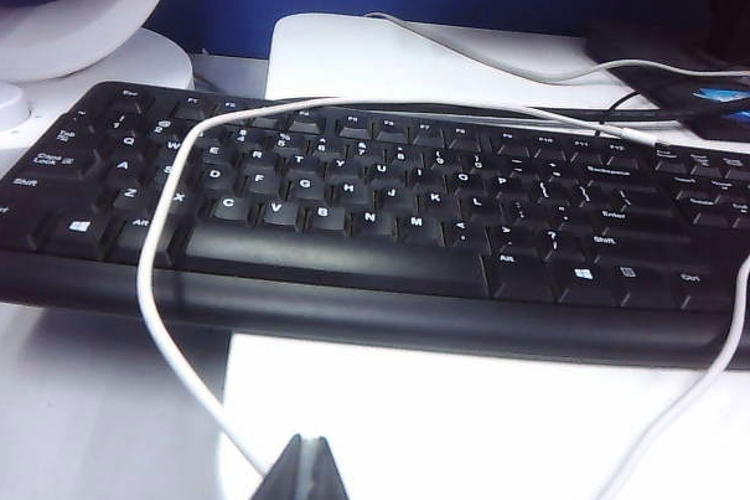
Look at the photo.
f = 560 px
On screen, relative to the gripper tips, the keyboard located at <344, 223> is higher.
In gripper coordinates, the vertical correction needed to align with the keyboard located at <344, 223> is 31 mm down.
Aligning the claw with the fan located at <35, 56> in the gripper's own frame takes 184 mm to the left and 3 mm up.
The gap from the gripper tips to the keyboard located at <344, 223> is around 133 mm.
